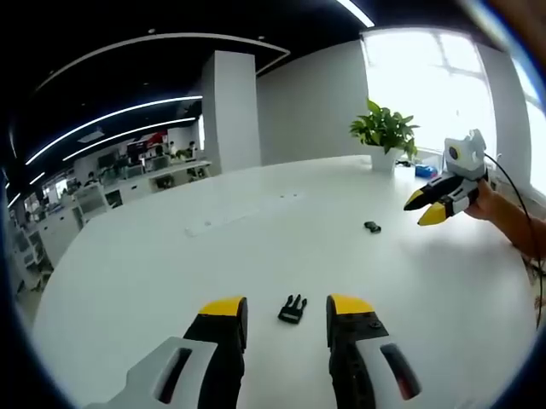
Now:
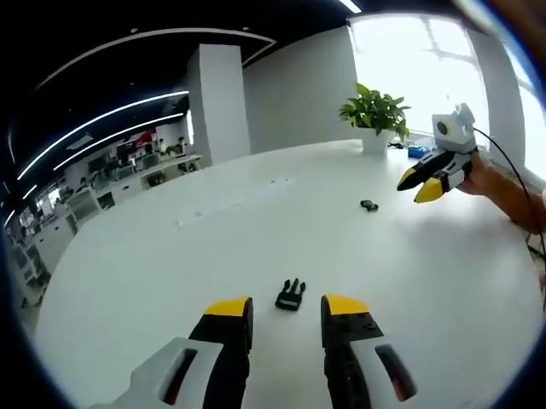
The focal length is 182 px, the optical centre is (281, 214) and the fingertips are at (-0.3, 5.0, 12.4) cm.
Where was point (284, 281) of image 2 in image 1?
[288, 297]
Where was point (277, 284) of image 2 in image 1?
[281, 299]
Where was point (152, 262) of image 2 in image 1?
[159, 266]
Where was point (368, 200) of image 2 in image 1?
[372, 222]
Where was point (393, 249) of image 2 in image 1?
[397, 267]
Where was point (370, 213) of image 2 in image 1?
[374, 234]
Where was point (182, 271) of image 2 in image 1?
[189, 278]
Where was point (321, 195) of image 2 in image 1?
[328, 213]
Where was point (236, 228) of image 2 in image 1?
[244, 241]
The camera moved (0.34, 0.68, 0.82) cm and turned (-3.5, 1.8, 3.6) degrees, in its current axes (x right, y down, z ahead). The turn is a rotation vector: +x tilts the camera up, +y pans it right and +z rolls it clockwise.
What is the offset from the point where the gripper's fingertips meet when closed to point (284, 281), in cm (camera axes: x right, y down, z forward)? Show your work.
Same point in image 1: (288, 297)
Lens distortion: small
Without the rotation = (288, 297) rotated by (3.5, -1.8, -3.6) degrees = (287, 283)
Shift in x = 287 − 284 = 3 px, too small to triangulate
Estimated depth ≈ 16.2 cm
Right of the camera ≈ 0.3 cm
Down from the camera ≈ 6.3 cm
Offset = (right, down, depth) − fingertips = (0.3, 6.3, 16.2) − (-0.3, 5.0, 12.4) = (0.6, 1.3, 3.8) cm
Between the fingers? no
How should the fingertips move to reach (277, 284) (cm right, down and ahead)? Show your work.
Same point in image 1: (281, 299)
Lens distortion: small
Without the rotation = (281, 299) rotated by (3.5, -1.8, -3.6) degrees = (280, 286)
Shift in x = 280 − 277 = 3 px, too small to triangulate
Estimated depth ≈ 16.0 cm
Right of the camera ≈ -0.4 cm
Down from the camera ≈ 6.5 cm
Offset = (right, down, depth) − fingertips = (-0.4, 6.5, 16.0) − (-0.3, 5.0, 12.4) = (-0.1, 1.5, 3.6) cm
Between the fingers? no
